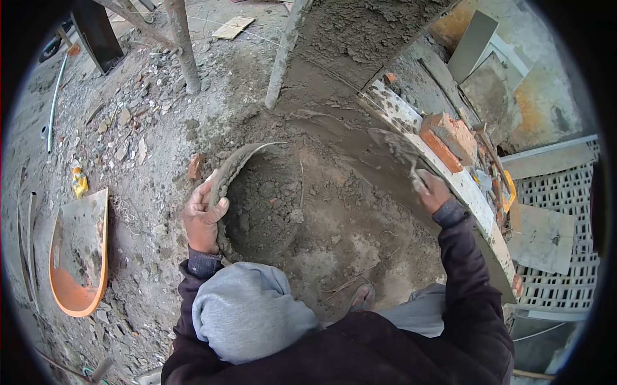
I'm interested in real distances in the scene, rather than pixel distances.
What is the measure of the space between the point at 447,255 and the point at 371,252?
0.367 metres

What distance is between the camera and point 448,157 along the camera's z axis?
0.386 meters

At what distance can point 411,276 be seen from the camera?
71.8 cm

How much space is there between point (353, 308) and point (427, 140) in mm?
552

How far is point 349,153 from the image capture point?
1.975ft

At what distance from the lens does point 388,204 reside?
0.697m

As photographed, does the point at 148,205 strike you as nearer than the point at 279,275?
No

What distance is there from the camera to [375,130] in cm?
36.9

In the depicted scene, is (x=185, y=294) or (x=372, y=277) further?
(x=372, y=277)

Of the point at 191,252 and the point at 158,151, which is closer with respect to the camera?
the point at 191,252

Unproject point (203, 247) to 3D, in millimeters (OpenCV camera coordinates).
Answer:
(-151, 60, 266)

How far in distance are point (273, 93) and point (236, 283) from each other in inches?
19.05

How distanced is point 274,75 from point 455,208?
1.639ft

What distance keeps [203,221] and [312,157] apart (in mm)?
451

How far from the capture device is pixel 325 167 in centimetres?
64.6

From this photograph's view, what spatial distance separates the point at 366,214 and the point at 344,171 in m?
0.169

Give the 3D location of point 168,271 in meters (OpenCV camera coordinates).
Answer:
(-0.409, 0.194, 0.470)

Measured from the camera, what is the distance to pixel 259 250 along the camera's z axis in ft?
1.402

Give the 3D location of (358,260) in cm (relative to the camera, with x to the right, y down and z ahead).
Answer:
(18.7, 18.4, 64.5)

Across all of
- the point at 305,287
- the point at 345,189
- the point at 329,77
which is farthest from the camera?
the point at 345,189

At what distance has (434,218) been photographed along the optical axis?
0.322m

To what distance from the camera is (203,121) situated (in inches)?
20.56

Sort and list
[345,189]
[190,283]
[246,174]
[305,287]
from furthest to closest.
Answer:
[345,189], [305,287], [246,174], [190,283]
